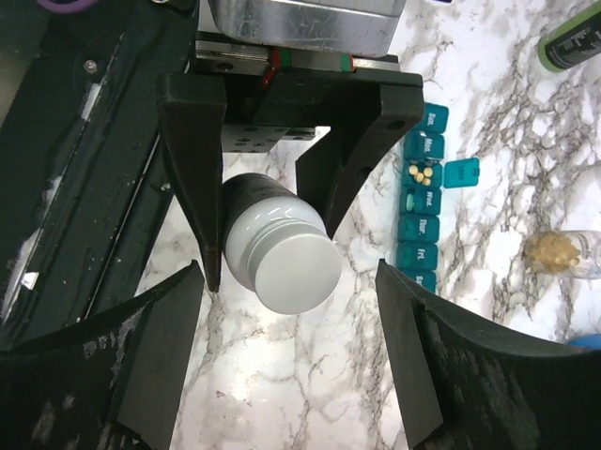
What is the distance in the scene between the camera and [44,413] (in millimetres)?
61

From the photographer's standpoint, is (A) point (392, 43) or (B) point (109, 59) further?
(A) point (392, 43)

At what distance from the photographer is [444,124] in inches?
15.06

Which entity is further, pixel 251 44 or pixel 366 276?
pixel 366 276

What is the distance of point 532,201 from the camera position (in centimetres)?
43.0

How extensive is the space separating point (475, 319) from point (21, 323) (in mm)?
386

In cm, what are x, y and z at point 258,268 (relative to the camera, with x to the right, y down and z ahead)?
(-1.8, 1.7, 14.6)

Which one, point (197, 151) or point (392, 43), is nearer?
point (197, 151)

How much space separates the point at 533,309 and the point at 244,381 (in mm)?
338

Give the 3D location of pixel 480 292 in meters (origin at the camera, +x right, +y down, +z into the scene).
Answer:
(0.200, 0.074, 0.414)

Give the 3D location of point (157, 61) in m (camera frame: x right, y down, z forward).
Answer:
(-0.142, -0.162, 0.357)

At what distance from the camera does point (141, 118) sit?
35.4 cm

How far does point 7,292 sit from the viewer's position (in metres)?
0.324

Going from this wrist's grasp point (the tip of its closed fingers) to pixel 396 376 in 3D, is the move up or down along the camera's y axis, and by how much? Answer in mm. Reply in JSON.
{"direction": "down", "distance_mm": 30}

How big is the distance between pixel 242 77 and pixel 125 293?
28.2cm

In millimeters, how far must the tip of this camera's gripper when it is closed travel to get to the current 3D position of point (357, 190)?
60

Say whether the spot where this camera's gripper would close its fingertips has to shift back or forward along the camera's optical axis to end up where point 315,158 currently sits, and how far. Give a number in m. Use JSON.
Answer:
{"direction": "forward", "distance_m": 0.050}

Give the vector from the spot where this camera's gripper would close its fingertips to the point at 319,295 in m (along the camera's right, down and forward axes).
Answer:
(0.013, 0.010, 0.010)

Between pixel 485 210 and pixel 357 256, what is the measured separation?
0.161 meters

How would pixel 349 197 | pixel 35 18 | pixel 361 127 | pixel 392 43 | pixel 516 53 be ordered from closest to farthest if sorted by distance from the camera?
pixel 361 127
pixel 349 197
pixel 35 18
pixel 392 43
pixel 516 53

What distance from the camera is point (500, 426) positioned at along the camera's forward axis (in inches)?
2.44

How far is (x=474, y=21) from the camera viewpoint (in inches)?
16.69

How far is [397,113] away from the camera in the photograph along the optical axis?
13.9 cm

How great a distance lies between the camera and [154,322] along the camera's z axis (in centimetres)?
10.2

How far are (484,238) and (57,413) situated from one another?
0.433 m

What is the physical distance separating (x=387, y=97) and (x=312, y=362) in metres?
0.304

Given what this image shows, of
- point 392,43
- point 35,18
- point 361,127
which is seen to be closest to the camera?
point 361,127
